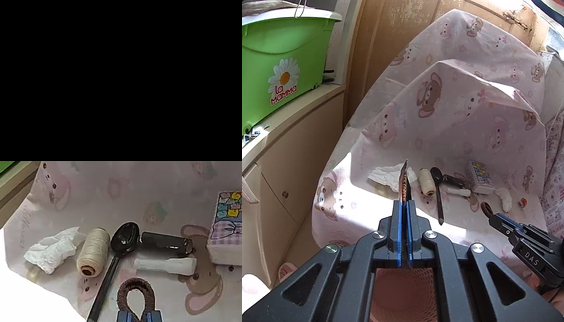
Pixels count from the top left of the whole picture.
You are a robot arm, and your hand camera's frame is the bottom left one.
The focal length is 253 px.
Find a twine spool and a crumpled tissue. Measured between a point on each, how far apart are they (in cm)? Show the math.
Twine spool: pixel (92, 250), depth ≈ 23.2 cm
Crumpled tissue: pixel (55, 249), depth ≈ 26.4 cm
Offset in the image plane ≈ 4.8 cm
Depth offset = 26.4 − 23.2 = 3.2 cm
Straight-line distance = √(offset in the image plane² + depth offset²) = √(4.8² + 3.2²) = 5.8 cm
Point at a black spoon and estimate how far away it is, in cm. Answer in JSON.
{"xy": [116, 264], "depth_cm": 23.4}
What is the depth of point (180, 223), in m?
0.256
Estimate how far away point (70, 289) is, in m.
0.234
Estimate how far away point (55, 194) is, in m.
0.310
